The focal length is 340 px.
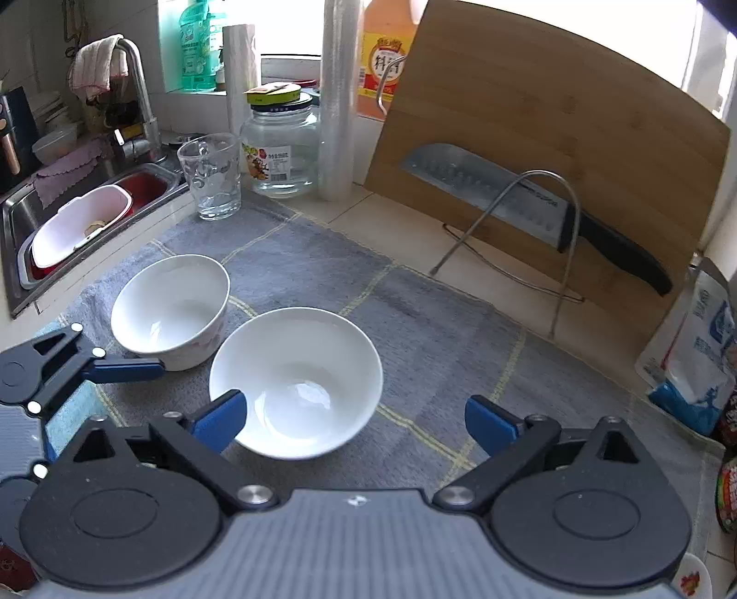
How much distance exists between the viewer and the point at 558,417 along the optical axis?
0.832 ft

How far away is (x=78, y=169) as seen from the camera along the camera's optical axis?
677 millimetres

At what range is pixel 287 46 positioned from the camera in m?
0.541

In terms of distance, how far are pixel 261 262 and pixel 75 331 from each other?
0.710ft

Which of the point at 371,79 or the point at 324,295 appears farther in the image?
the point at 371,79

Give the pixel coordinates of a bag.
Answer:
(695, 355)

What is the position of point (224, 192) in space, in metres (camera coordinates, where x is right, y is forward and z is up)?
(-0.168, 0.393, 0.155)

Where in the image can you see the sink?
[46, 206]

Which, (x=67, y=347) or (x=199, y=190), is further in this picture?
(x=199, y=190)

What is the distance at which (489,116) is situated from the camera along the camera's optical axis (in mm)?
276

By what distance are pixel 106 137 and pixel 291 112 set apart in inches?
30.40

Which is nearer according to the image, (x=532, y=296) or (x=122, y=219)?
(x=532, y=296)

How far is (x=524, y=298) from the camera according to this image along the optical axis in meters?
0.349

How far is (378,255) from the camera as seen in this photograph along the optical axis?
14.61 inches

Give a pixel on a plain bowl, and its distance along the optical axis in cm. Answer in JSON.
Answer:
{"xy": [299, 378], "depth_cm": 26.4}

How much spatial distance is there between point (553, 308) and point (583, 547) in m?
0.360

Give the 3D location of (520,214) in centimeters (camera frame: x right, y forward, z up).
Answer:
(15.5, 28.9, 9.5)

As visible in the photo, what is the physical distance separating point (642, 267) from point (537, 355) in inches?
5.41

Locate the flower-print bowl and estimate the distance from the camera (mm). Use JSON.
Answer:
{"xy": [170, 308], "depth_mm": 290}

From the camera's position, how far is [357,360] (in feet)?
0.778

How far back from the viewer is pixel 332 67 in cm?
32.3
